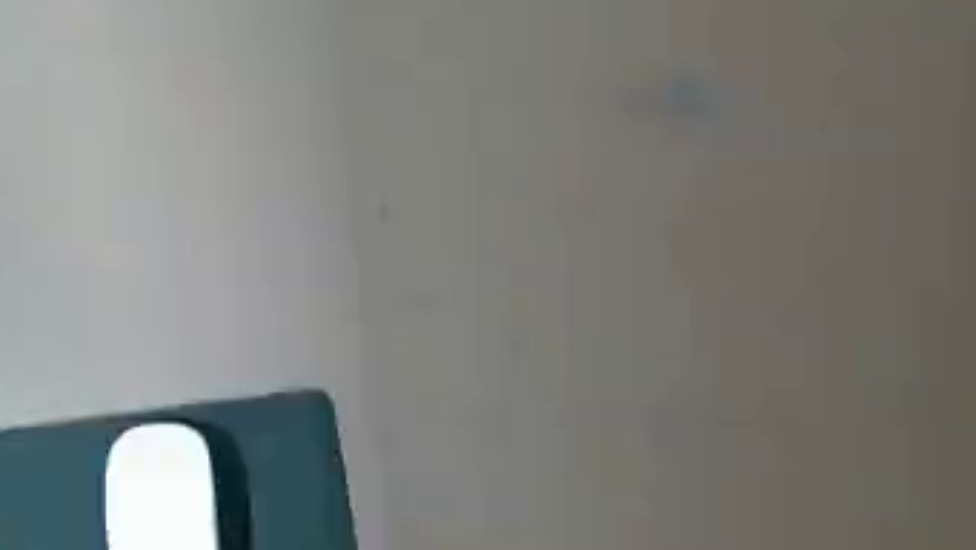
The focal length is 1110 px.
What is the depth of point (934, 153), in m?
0.564
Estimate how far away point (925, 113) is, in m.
0.561
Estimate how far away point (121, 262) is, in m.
0.589
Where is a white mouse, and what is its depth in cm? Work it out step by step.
Location: (158, 468)
Opposite edges: (107, 528), (216, 528)
Size in the image = 216 − 107 = 109 px
Actual size ≈ 6.0 cm
Distance = focal length × actual size ÷ size in the image = 1110 × 6.0 ÷ 109 = 61.1 cm
